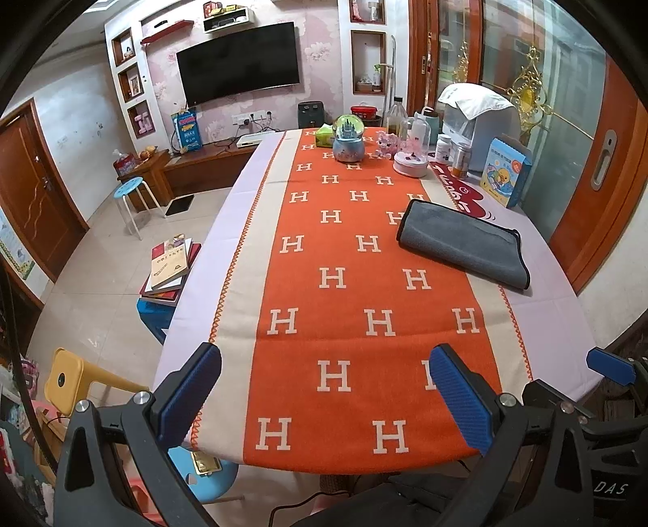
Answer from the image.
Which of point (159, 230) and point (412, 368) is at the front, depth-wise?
Point (412, 368).
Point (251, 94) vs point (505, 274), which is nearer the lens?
Point (505, 274).
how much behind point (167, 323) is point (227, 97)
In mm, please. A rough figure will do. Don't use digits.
One thousand thirty-two millimetres.
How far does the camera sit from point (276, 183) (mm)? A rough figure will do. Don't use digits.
Six hundred sixty-seven millimetres.
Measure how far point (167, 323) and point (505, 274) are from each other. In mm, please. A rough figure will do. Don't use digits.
One thousand sixteen millimetres.
